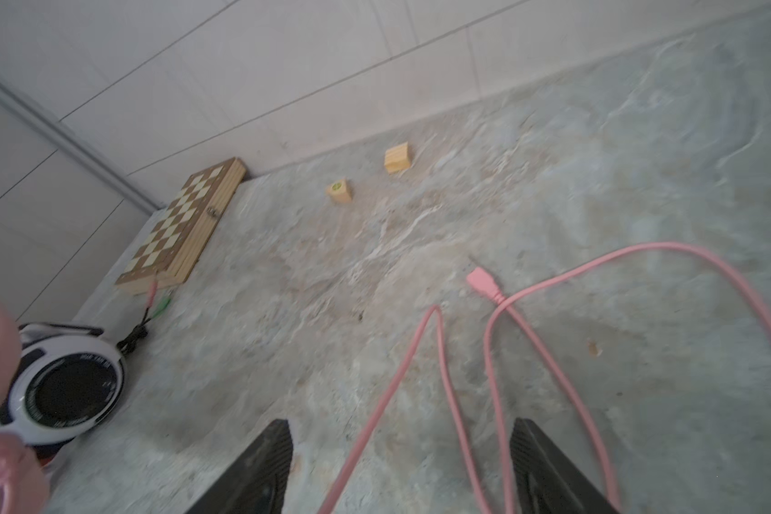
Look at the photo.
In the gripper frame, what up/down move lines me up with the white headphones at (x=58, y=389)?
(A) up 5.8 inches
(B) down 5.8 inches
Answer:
B
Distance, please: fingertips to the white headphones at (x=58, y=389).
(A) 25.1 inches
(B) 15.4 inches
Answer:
B
